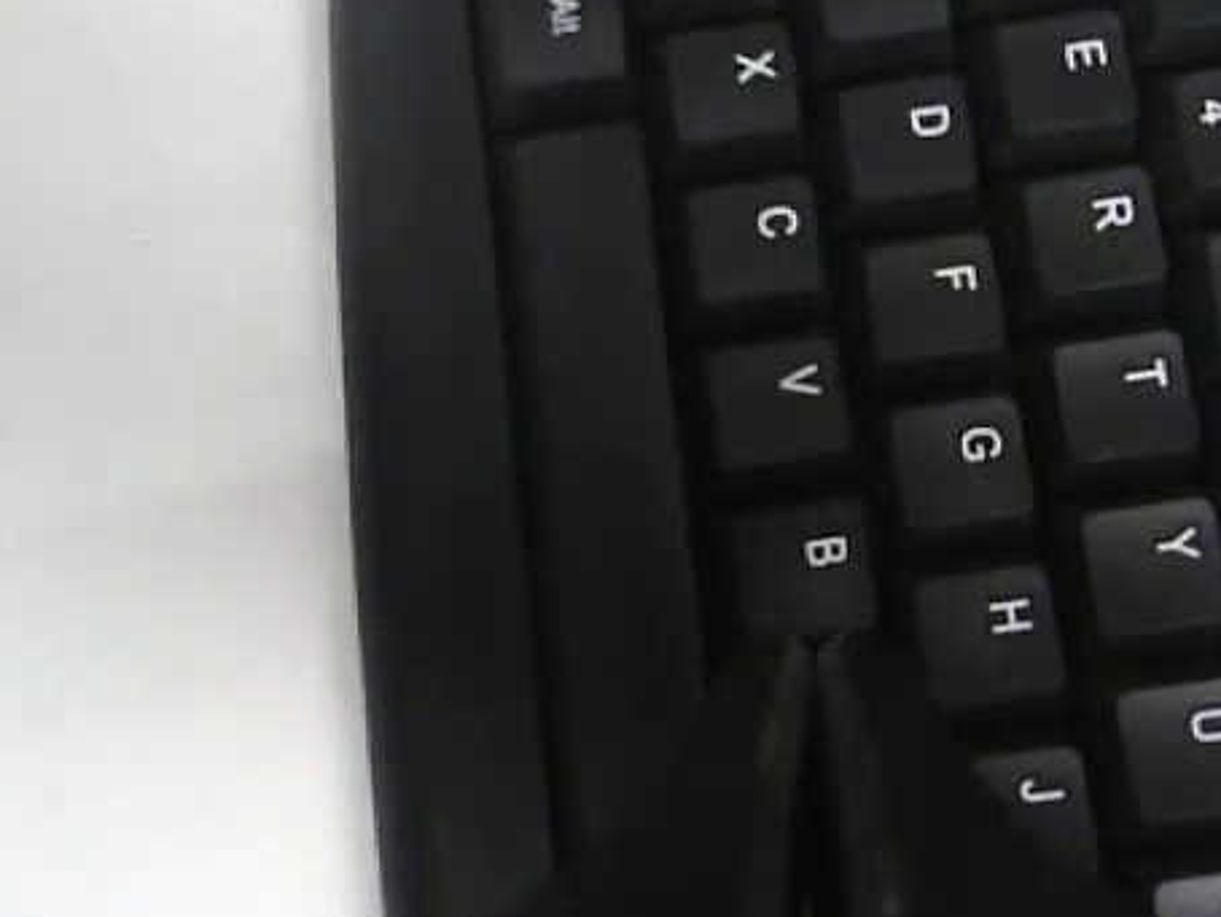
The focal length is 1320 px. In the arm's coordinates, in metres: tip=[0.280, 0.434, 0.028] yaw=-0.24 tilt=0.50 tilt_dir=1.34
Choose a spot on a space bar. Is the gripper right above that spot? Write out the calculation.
Space bar: pixel (582, 377)
Spot straight below the gripper: (805, 776)
Error right in the image ≈ -0.026 m
Error up in the image ≈ 0.043 m
Image right, in the arm's axes = (cos(yaw), sin(yaw)) = (cos(-0.24), sin(-0.24)) = (0.971, -0.238)
Image up, in the arm's axes = (-sin(yaw), cos(yaw)) = (0.238, 0.971)
Move = error right · image right + error up · image up = -0.026 · (0.971, -0.238) + 0.043 · (0.238, 0.971) = (-0.015, 0.048) m
Target = tip + move = (0.280, 0.434) + (-0.015, 0.048) = (0.265, 0.482) m
Length of the move = √((-0.015)² + 0.048²) = 0.050 m
Lined up (within 0.02 m)? 0.050 ≥ 0.02, so no
